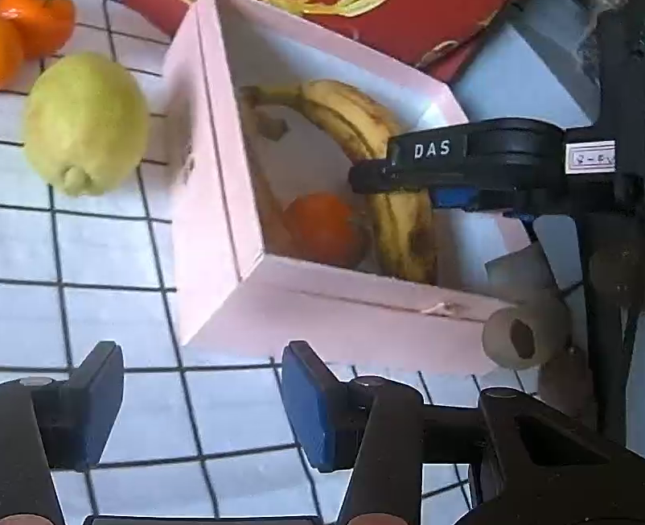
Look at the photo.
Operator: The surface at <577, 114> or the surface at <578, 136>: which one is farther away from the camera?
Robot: the surface at <577, 114>
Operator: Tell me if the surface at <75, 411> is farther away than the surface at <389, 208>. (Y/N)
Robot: N
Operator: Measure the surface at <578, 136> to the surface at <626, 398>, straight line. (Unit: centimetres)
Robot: 10.4 cm
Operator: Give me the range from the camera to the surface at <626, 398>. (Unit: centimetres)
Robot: 21.7 cm
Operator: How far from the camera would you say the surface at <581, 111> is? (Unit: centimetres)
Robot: 40.1 cm
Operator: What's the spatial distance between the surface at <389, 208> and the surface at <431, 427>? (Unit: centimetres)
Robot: 24.5 cm
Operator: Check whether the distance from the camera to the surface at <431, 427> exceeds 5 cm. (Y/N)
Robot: Y
